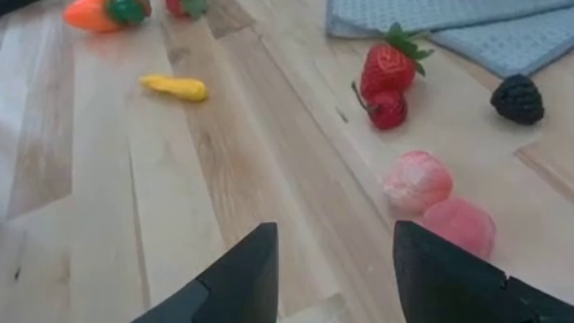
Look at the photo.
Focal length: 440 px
Prompt: Which appears later when sweeping across the photo from left to right, the dark berry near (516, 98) or the large strawberry near (391, 67)? Answer in JSON.
Response: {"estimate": "the dark berry"}

Prompt: If this image were spun half a turn, would the gripper appear left of the large strawberry near (391, 67)? Answer in JSON.
Response: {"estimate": "no"}

